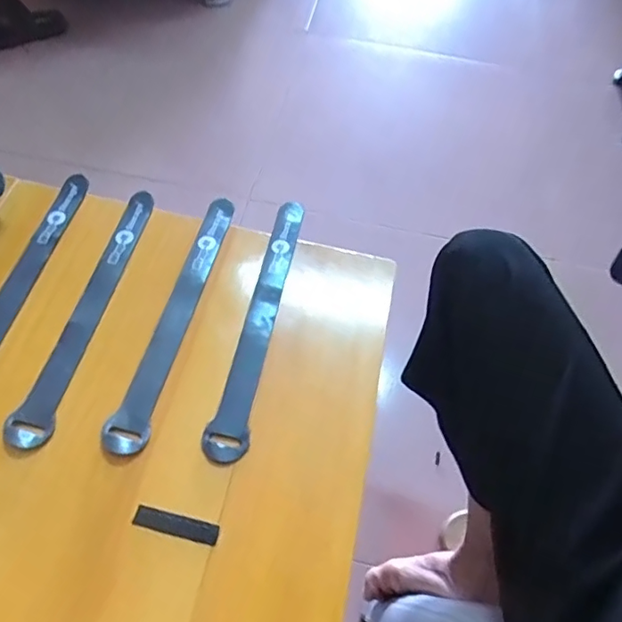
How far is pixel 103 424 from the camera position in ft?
1.057

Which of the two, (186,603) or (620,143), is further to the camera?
(620,143)

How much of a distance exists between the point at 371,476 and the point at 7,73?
124.2 centimetres

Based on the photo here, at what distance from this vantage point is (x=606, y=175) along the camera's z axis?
1.235m

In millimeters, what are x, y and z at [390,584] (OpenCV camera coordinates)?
(95, 328, 680)

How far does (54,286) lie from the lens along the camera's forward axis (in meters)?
0.368

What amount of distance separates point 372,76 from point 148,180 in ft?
2.163

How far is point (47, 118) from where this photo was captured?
1335 millimetres

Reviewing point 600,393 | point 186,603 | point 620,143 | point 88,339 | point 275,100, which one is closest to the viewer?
point 186,603

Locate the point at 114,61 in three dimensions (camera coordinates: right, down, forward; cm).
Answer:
(-47.3, -60.0, 127.7)

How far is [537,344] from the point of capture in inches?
21.04

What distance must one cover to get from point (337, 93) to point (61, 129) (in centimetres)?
70.4

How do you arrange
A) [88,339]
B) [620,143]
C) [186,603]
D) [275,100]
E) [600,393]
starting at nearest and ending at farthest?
[186,603]
[88,339]
[600,393]
[620,143]
[275,100]

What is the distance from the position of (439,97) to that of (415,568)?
37.19 inches

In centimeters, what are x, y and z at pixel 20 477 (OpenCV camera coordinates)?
(-16.3, 9.3, 30.5)

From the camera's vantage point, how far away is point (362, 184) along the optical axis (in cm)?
142.7

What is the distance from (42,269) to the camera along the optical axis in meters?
0.374

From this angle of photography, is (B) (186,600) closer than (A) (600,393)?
Yes

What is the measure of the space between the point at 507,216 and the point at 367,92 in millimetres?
449

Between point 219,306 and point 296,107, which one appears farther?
point 296,107

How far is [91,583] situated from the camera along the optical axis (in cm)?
28.7

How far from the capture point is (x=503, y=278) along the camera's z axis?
0.530m

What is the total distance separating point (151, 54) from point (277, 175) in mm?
425
